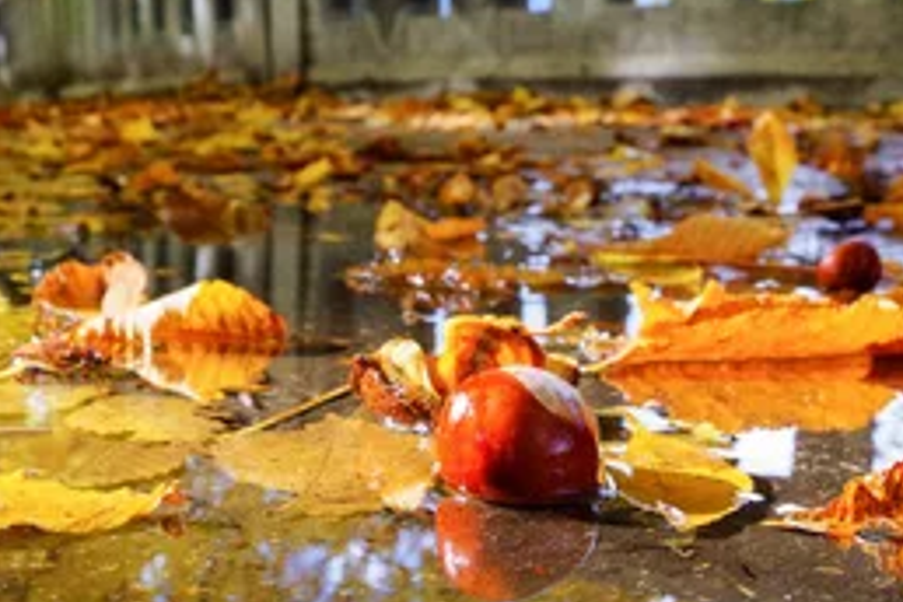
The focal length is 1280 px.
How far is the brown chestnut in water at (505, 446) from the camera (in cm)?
30.4
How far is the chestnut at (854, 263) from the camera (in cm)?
57.4
